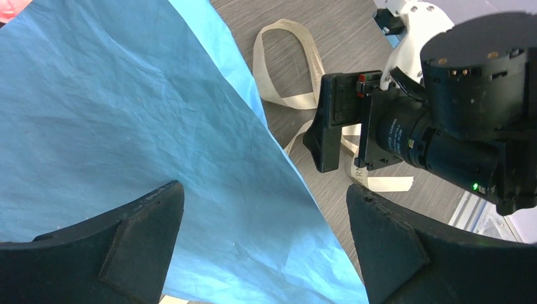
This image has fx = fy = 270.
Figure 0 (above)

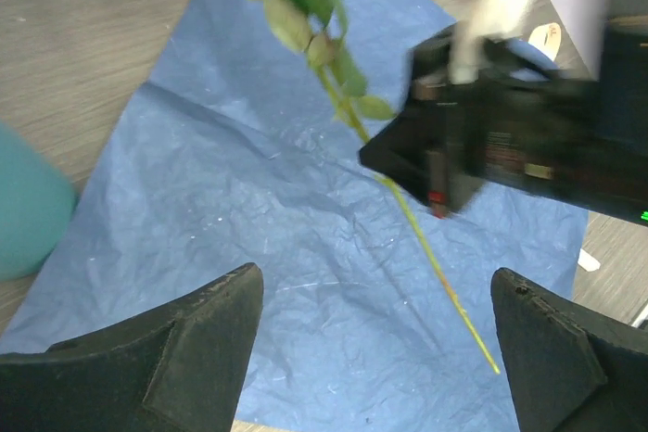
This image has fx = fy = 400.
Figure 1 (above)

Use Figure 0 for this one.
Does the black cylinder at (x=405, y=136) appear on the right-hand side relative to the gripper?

Yes.

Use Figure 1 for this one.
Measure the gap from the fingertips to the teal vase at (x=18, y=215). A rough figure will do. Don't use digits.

Nine inches.

